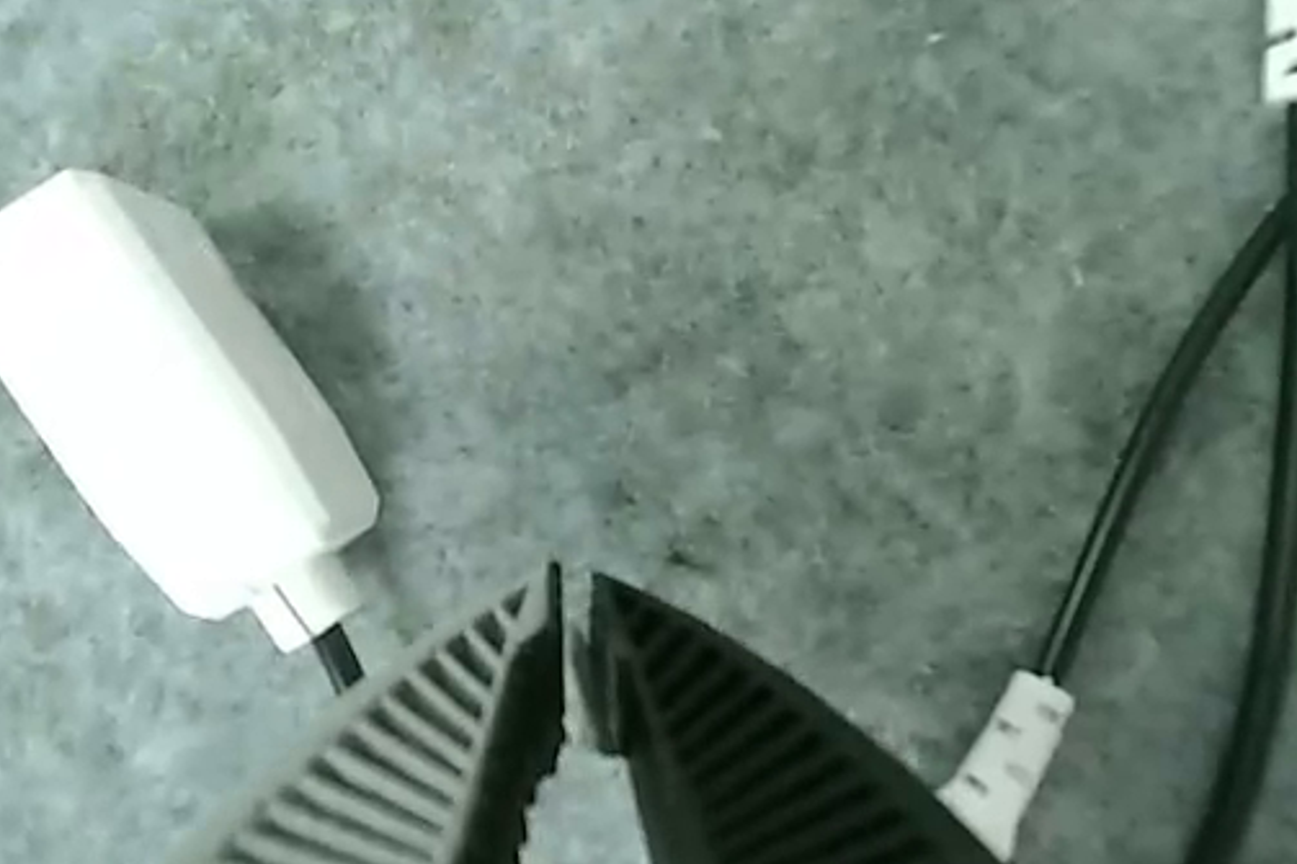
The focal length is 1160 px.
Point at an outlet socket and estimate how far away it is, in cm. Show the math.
Pixel: (153, 401)
Endpoints: (24, 194), (329, 626)
Span in the image = sqrt((329 - 24)^2 + (626 - 194)^2) = 529 px
True span: about 5.7 cm
Depth = focal length * true span / span in the image = 1160 * 5.7 / 529 = 12.5 cm
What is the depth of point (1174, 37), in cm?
13.8
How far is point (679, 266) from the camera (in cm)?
14.6
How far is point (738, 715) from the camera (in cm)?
10.0
